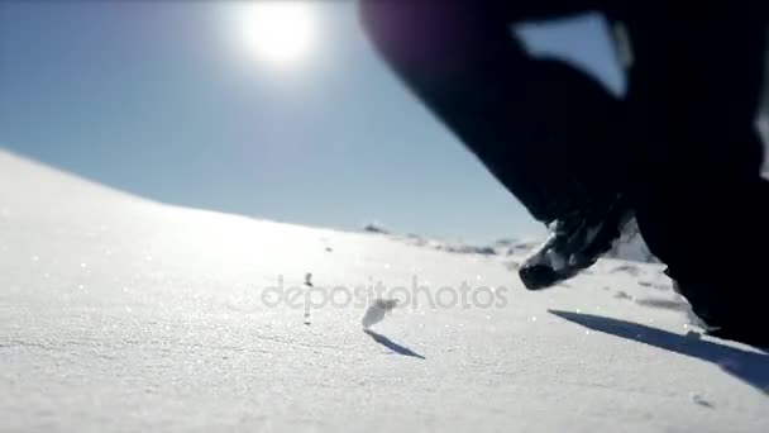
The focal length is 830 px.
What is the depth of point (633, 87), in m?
1.399
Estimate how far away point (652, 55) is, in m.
1.371
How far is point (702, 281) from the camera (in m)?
1.534
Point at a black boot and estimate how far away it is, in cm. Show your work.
Location: (576, 242)
Opposite edges: (524, 284), (626, 201)
Span in the image = √((626 − 524)² + (284 − 201)²) = 132 px
True span ≈ 27.0 cm
Distance = focal length × true span / span in the image = 830 × 27.0 / 132 = 169.8 cm
